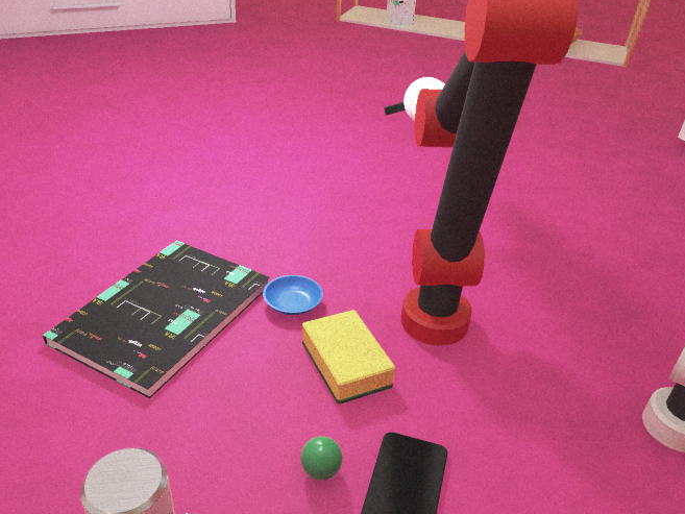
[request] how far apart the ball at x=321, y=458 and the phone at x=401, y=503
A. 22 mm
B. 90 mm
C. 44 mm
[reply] B
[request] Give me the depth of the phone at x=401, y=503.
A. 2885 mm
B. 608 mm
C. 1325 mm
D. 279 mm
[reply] B
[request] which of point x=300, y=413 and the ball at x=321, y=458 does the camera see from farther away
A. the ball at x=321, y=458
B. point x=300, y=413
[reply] B
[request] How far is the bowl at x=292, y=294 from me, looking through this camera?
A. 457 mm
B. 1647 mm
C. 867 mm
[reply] C
